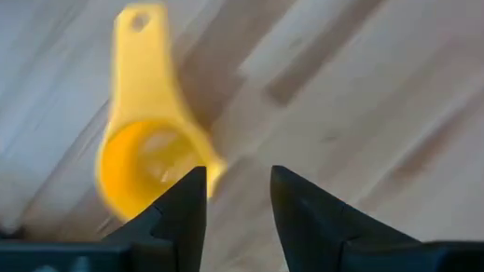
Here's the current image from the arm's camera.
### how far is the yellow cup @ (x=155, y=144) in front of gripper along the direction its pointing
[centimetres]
approximately 10.7 cm

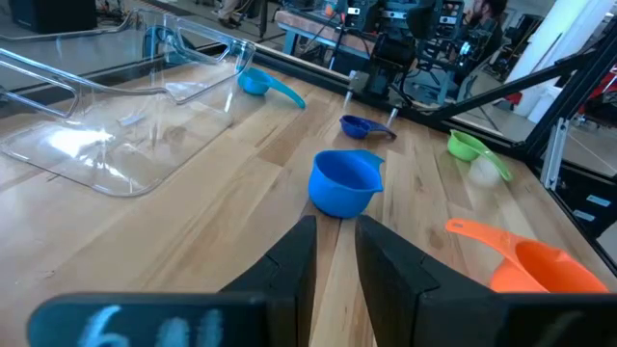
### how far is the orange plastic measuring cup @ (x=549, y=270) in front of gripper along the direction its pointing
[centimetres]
approximately 16.0 cm

